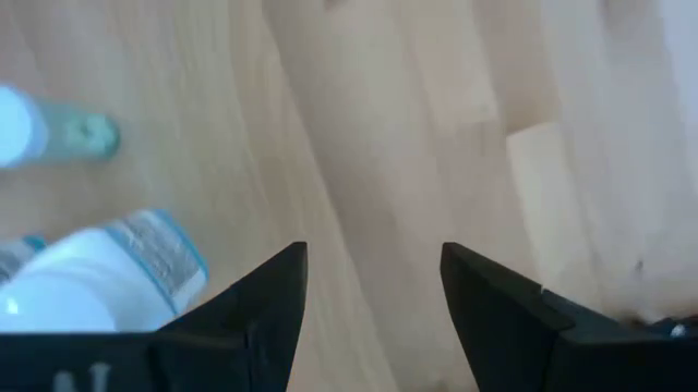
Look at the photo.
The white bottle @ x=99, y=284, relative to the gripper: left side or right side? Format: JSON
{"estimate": "left"}
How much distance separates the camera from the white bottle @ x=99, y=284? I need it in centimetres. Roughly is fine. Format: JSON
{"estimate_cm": 10}
